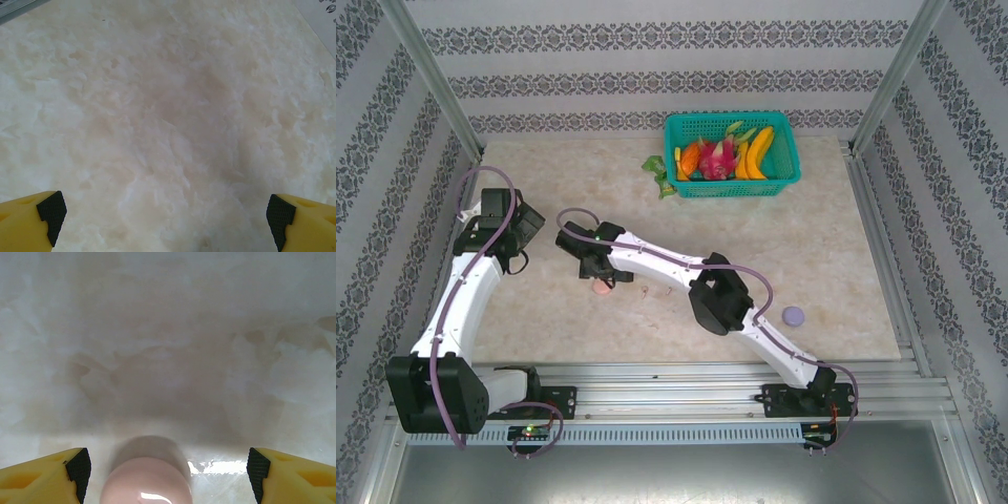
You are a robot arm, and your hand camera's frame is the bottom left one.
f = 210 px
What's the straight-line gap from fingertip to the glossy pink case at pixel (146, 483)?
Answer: 27 millimetres
